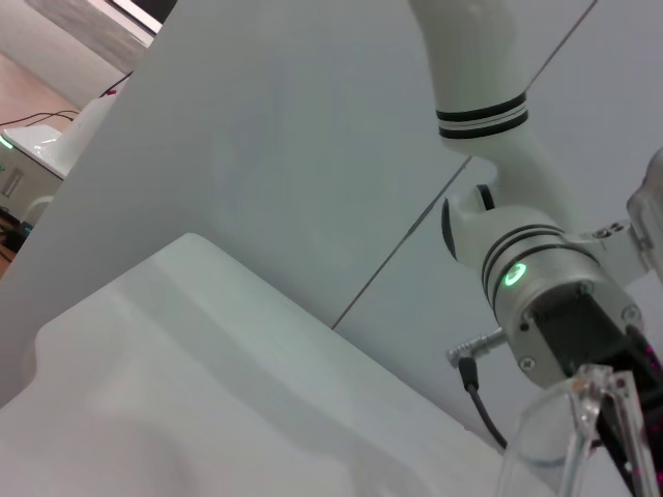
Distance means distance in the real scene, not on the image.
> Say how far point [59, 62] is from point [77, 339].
4059mm.
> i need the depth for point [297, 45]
739mm.
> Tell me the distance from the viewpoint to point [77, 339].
434mm.
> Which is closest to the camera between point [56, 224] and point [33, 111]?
Point [56, 224].
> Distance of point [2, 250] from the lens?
1922mm.
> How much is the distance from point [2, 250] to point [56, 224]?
1286mm.
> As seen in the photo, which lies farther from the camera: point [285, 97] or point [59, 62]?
Point [59, 62].
